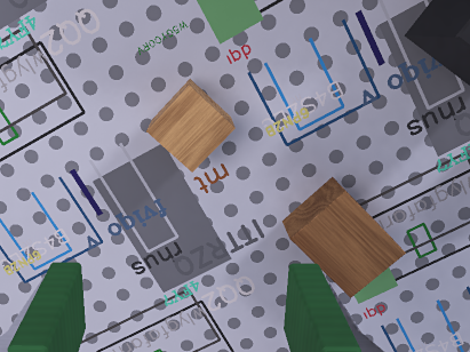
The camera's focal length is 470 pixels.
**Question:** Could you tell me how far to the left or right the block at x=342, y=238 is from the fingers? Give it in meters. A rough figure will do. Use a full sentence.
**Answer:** Measured left/right from the fingertips, the block at x=342, y=238 sits 0.07 meters to the right.

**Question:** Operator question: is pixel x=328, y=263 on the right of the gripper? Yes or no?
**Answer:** yes

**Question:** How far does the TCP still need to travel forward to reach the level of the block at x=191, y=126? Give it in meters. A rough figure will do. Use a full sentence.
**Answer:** For the fingertips to be even with the block at x=191, y=126, the arm must advance 0.10 meters.

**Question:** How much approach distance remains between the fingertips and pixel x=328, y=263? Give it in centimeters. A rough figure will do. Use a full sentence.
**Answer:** The approach depth from the fingertips to pixel x=328, y=263 is about 10 centimeters.

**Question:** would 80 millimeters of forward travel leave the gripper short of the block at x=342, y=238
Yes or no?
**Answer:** yes

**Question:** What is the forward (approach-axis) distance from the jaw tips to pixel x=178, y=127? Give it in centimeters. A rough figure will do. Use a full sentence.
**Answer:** Ignoring sideways offset, pixel x=178, y=127 is ahead of the fingertips along the tool axis by 10 centimeters.

